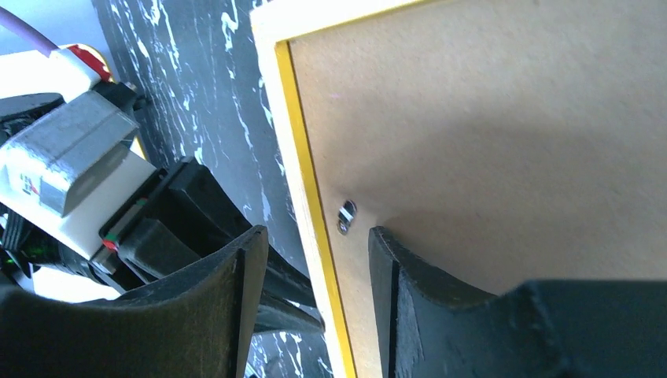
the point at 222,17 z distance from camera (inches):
8.2
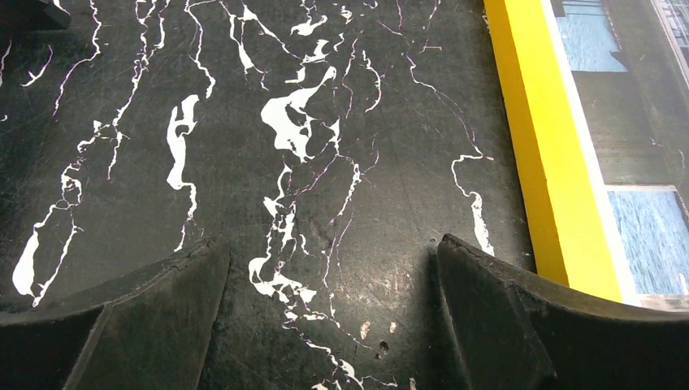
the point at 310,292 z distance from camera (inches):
5.8
